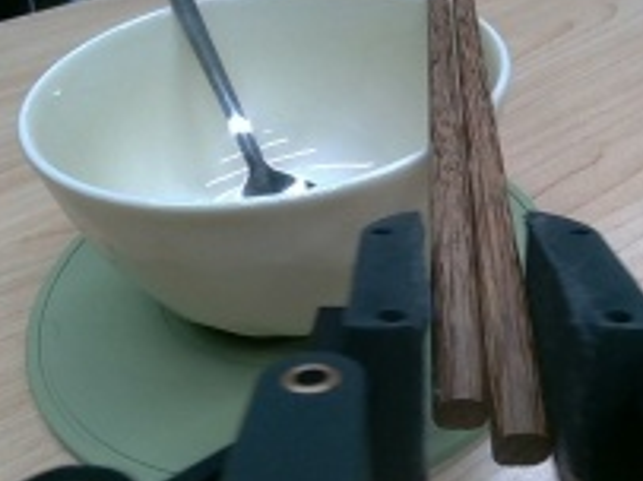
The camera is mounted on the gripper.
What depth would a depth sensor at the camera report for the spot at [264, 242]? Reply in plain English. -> About 137 millimeters.
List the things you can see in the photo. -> A white bowl, a metal utensil, a pair of wooden chopsticks, a round green mat, a wood-grain surface and a dark gripper are in view.
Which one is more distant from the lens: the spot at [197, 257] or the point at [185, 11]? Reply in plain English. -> the point at [185, 11]
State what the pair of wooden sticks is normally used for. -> Picking up food to eat.
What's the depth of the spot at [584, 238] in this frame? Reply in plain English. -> The spot at [584, 238] sits about 87 millimeters away.
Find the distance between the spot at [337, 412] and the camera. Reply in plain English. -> About 64 millimeters from the camera.
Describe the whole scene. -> A white bowl with a metal utensil resting inside sits on a round green mat on a light wood-grain surface. In front of it, a dark gripper holds a pair of brown wooden chopsticks between its jaws.
